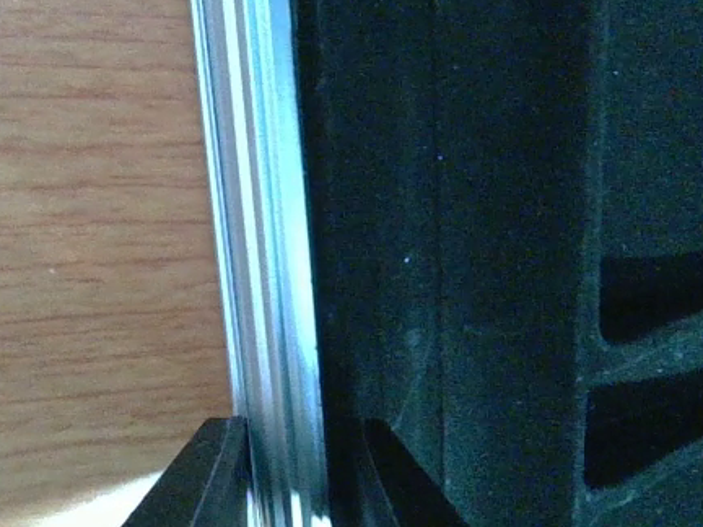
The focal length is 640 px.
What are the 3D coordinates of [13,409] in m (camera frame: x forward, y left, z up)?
(0.087, 0.048, -0.021)

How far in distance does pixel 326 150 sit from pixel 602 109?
0.05 metres

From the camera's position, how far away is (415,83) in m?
0.10

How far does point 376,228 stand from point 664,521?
0.09 meters

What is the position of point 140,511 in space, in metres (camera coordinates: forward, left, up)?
(0.065, 0.022, -0.026)

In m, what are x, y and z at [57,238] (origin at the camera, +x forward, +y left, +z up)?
(0.085, 0.041, 0.003)

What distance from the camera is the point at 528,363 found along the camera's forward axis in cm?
11.0

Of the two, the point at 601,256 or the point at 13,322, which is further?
the point at 601,256

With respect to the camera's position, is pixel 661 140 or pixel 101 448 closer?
pixel 101 448

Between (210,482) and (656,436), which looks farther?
(656,436)

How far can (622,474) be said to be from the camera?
0.13 meters

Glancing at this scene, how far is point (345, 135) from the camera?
0.303 feet

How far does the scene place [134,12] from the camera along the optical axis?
8.3 cm

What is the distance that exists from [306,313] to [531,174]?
0.150 ft

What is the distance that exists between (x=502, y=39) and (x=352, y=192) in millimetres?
33

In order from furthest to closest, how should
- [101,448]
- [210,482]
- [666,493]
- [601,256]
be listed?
[666,493], [601,256], [101,448], [210,482]

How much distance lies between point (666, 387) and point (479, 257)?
0.176 feet

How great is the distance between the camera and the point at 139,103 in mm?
86

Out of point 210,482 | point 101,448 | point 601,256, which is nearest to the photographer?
point 210,482

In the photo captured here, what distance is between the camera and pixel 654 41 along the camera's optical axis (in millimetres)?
112

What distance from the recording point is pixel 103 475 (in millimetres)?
95

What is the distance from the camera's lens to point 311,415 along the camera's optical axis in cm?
8.4
